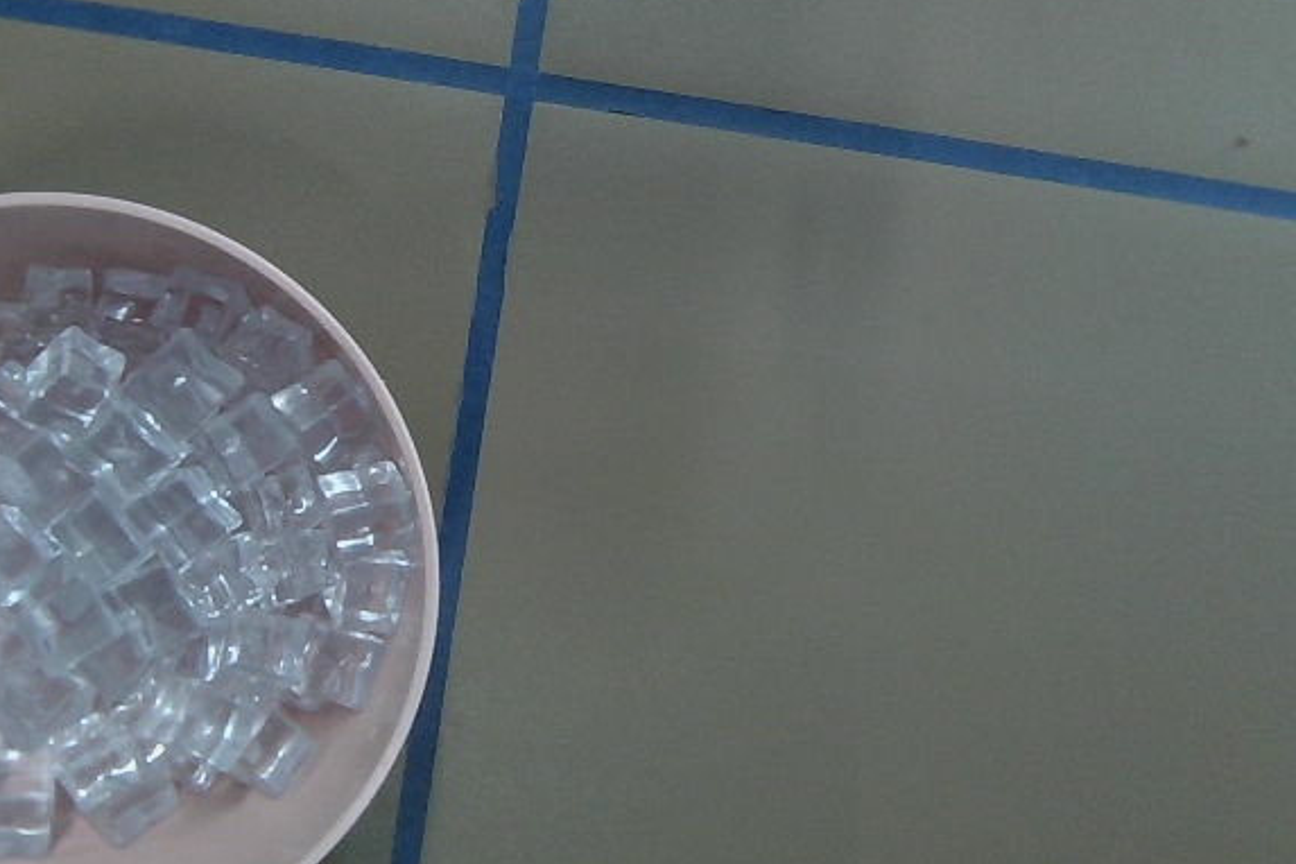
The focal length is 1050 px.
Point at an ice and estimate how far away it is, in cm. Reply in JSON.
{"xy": [16, 783], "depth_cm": 31.0}
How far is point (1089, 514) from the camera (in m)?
0.38
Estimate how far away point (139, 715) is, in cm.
31.5
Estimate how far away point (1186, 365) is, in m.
0.38
